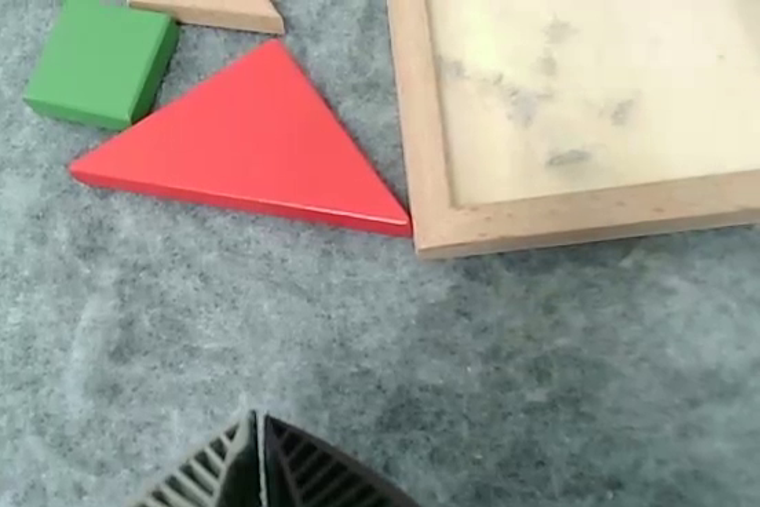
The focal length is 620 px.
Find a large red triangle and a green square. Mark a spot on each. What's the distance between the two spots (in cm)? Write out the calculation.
Large red triangle: pixel (254, 141), depth ≈ 16.1 cm
Green square: pixel (97, 75), depth ≈ 16.8 cm
Offset across the image ≈ 4.7 cm
Depth offset = 16.8 - 16.1 = 0.7 cm
Distance = sqrt(offset across the image^2 + depth offset^2) = sqrt(4.7^2 + 0.7^2) = 4.8 cm
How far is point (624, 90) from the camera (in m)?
0.151
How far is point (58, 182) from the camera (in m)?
0.169
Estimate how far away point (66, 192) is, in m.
0.169
